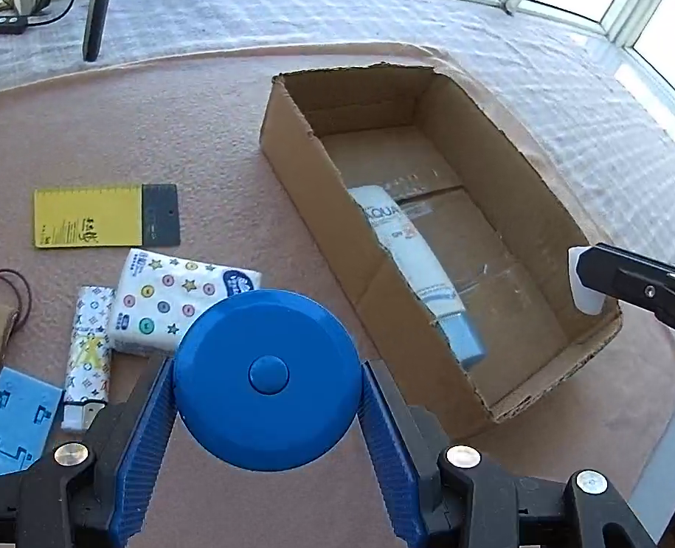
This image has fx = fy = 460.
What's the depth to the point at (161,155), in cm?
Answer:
30.1 centimetres
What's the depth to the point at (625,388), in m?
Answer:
0.336 metres
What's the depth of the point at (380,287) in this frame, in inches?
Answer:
9.8 inches
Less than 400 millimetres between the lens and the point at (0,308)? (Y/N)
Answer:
Y
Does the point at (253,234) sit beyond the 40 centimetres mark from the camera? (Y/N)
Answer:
N
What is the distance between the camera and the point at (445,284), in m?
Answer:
0.272 metres
